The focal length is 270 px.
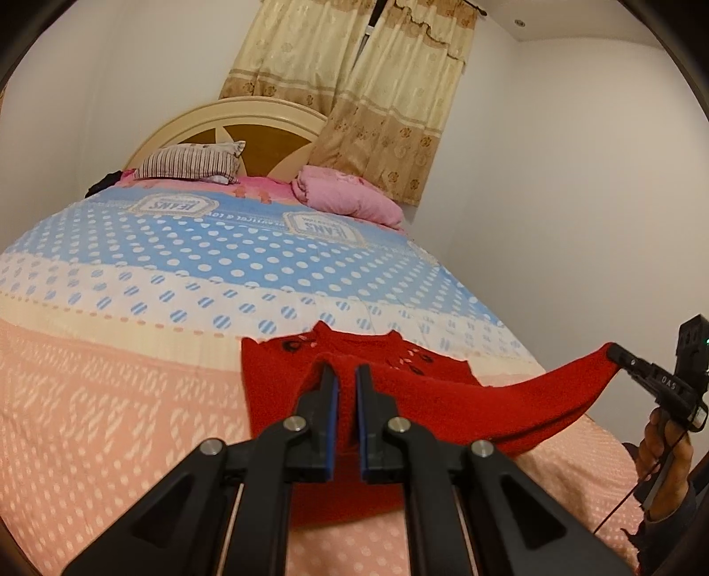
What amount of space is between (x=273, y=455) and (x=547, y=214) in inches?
72.82

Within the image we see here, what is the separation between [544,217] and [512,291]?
1.815 ft

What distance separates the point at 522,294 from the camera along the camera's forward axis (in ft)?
4.885

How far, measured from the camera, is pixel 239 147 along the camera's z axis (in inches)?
52.91

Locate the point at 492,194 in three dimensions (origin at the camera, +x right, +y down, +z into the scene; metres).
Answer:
(1.106, -0.810, 1.709)

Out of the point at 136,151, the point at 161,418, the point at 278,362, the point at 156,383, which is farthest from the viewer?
the point at 136,151

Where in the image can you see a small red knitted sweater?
(275, 381)

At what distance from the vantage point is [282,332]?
1.367 feet

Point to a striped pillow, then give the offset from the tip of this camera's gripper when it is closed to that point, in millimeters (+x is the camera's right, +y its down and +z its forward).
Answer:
(191,164), offset (-805, -751, 977)

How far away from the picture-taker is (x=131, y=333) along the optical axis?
0.965ft

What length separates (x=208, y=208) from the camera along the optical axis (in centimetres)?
81.4

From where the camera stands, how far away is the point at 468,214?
197.9 centimetres

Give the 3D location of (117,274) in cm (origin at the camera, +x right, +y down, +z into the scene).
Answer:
(-43.2, -5.3, 37.4)

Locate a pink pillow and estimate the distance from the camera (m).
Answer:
(350, 200), 1.239 m

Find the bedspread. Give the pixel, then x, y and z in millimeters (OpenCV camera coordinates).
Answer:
(133,399), at (-243, 111, 224)

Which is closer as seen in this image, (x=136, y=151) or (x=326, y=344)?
(x=326, y=344)

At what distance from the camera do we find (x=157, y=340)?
307mm

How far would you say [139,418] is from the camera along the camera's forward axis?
0.210 m

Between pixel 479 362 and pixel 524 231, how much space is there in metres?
1.429

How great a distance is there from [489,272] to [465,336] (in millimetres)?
1428

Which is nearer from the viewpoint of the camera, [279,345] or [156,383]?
[156,383]
